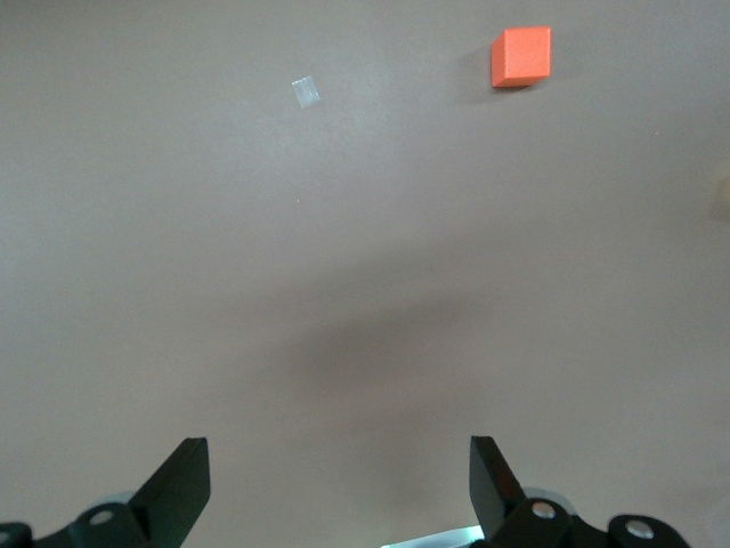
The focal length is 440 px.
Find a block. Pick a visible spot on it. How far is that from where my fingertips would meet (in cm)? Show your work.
Where the fingertips would meet: at (340, 446), depth: about 16.4 cm
Block: at (520, 50), depth: about 47.4 cm
Ahead = object depth - fingertip depth = 47.4 - 16.4 = 31.0 cm
Right of the fingertips: about 17.5 cm
Down from the fingertips: about -30.8 cm
Total distance = sqrt(ahead^2 + right^2 + down^2) = sqrt(31.0^2 + 17.5^2 + (-30.8)^2) = 47.1 cm
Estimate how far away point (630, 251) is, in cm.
56.7
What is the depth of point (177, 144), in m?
0.520
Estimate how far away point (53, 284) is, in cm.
55.1
